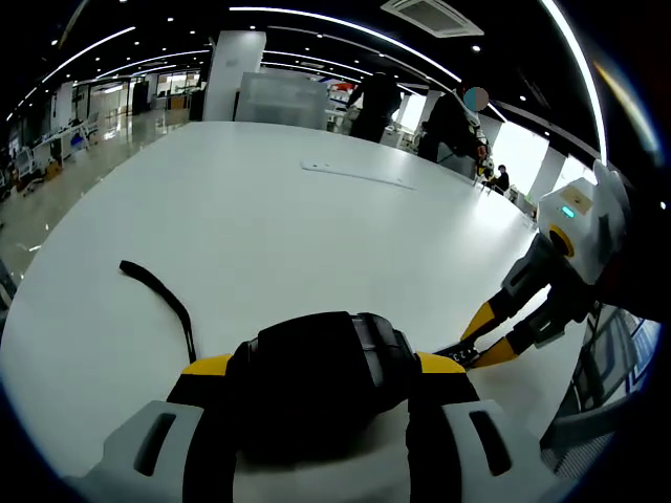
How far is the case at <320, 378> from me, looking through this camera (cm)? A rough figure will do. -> About 7 centimeters.
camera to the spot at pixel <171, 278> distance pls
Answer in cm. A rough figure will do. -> 17 centimeters, roughly.
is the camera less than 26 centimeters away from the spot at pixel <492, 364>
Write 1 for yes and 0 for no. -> 1
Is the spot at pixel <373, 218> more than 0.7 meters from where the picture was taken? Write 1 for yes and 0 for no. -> 0
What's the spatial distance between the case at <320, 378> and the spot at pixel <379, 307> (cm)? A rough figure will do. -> Roughly 15 centimeters.
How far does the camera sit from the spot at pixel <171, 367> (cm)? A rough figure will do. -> 11 centimeters, roughly.
